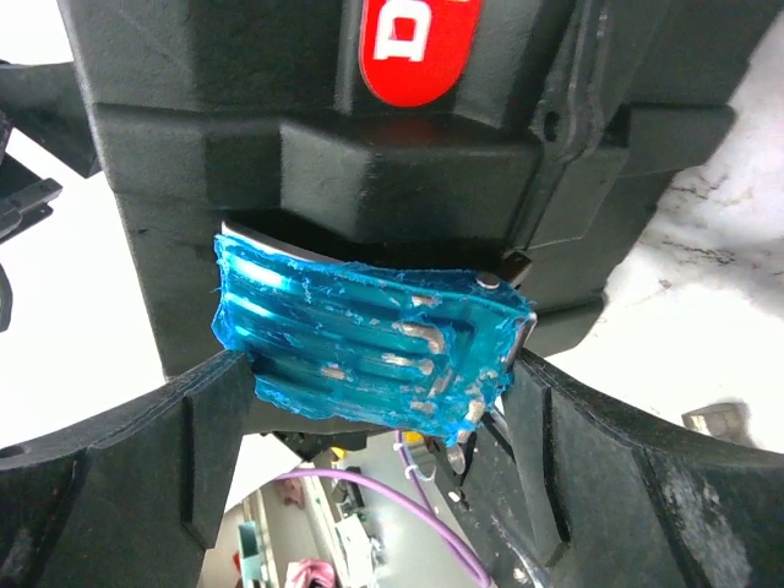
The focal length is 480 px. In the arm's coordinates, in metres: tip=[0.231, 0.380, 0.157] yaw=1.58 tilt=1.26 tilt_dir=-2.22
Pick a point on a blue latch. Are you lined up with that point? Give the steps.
Blue latch: at (369, 344)
Going straight down, the gripper lands at: (375, 360)
Gap right in the image ≈ 0.019 m
Gap up in the image ≈ 0.013 m
Image right, in the arm's axes = (cos(yaw), sin(yaw)) = (cos(1.58), sin(1.58)) = (-0.009, 1.000)
Image up, in the arm's axes = (-sin(yaw), cos(yaw)) = (-1.000, -0.009)
Move = gap right × image right + gap up × image up = 0.019 × (-0.009, 1.000) + 0.013 × (-1.000, -0.009) = (-0.013, 0.019) m
Target = tip + move = (0.231, 0.380) + (-0.013, 0.019) = (0.218, 0.399) m
Distance to move = √((-0.013)² + 0.019²) = 0.023 m
Lined up (within 0.02 m)? 0.023 ≥ 0.02, so no
